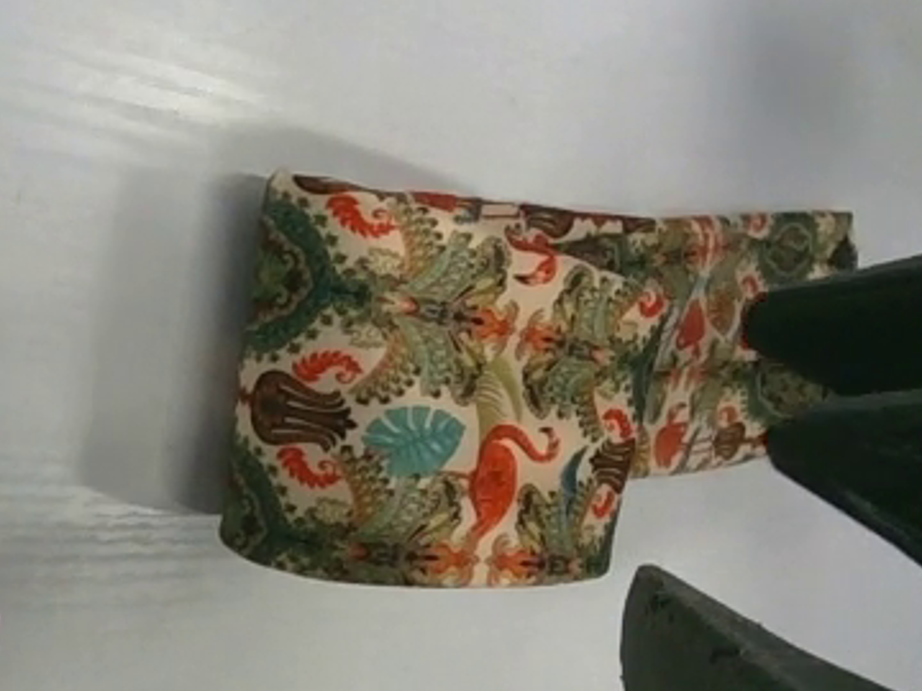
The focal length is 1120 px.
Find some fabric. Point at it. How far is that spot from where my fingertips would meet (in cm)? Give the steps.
Where the fingertips would meet: at (297, 582), depth ≈ 14.9 cm
Fabric: at (503, 362), depth ≈ 18.0 cm
Forward = object depth − fingertip depth = 18.0 − 14.9 = 3.1 cm
Right of the fingertips ≈ 3.2 cm
Down from the fingertips ≈ -3.2 cm
Straight-line distance = √(forward² + right² + down²) = √(3.1² + 3.2² + (-3.2)²) = 5.5 cm
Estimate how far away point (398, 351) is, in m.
0.17
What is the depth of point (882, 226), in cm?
39.7
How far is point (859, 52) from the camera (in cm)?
34.9
